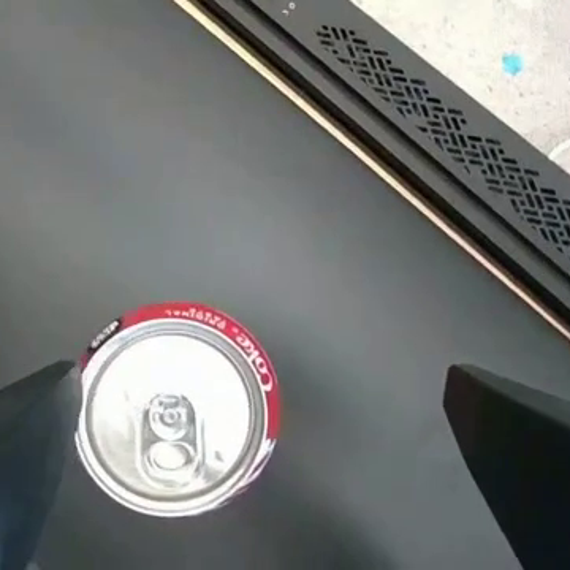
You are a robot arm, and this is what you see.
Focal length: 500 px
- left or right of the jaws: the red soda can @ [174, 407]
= left
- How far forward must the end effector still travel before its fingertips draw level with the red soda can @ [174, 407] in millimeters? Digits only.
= 16
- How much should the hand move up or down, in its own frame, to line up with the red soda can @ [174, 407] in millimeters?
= down 19
